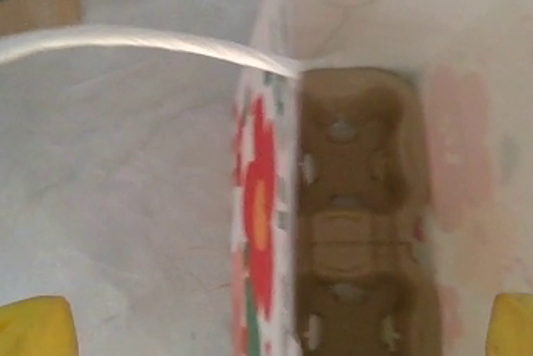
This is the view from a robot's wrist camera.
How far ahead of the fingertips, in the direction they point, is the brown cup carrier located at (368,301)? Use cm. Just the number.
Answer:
21.8
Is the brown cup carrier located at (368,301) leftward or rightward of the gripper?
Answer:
right
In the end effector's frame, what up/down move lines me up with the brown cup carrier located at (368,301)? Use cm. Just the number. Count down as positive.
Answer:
20.9
